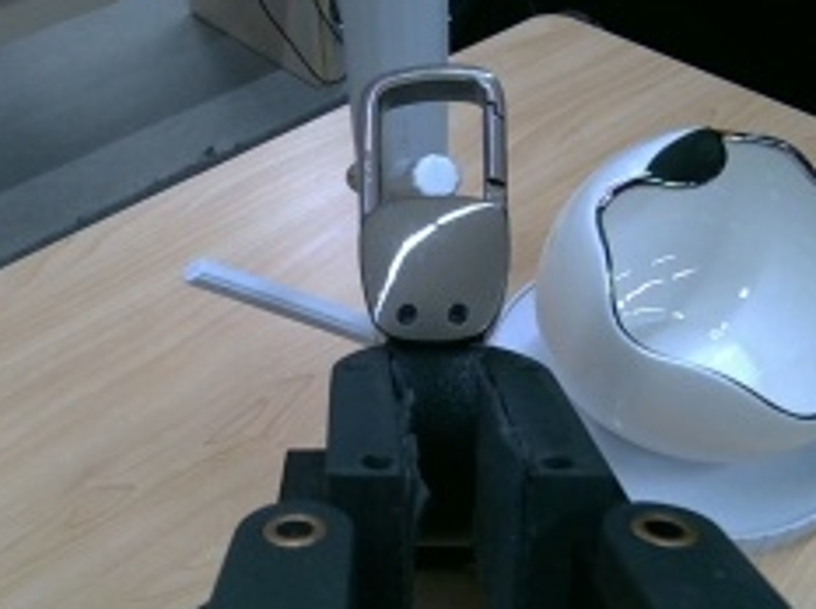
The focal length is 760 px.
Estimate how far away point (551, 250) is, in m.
0.299
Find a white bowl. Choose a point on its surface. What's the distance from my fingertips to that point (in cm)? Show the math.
Where the fingertips would meet: at (422, 418), depth ≈ 11.4 cm
White bowl: at (719, 264), depth ≈ 33.9 cm
Forward = object depth − fingertip depth = 33.9 − 11.4 = 22.5 cm
Right of the fingertips ≈ 15.2 cm
Down from the fingertips ≈ -5.4 cm
Distance = √(forward² + right² + down²) = √(22.5² + 15.2² + (-5.4)²) = 27.7 cm
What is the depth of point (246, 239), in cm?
44.7
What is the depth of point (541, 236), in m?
0.434
